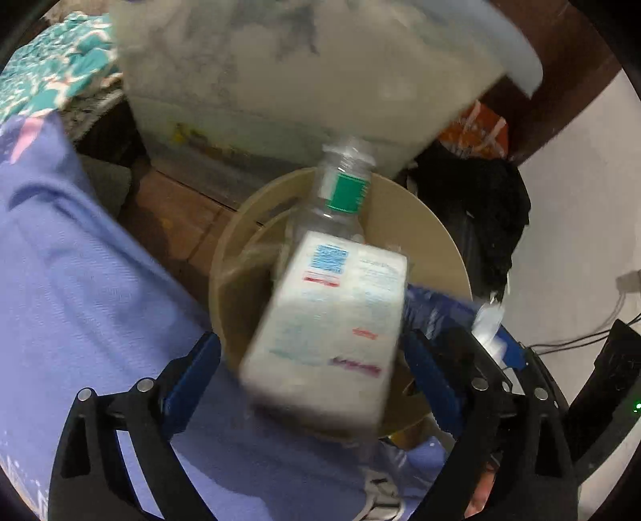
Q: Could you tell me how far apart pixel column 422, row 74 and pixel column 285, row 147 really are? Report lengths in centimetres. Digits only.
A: 13.8
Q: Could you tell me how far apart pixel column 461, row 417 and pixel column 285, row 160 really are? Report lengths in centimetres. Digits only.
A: 24.0
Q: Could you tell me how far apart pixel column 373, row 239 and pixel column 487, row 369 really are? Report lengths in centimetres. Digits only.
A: 18.2
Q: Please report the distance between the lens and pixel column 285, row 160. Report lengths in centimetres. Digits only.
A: 22.6
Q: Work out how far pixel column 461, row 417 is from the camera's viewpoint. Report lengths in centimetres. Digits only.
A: 5.4
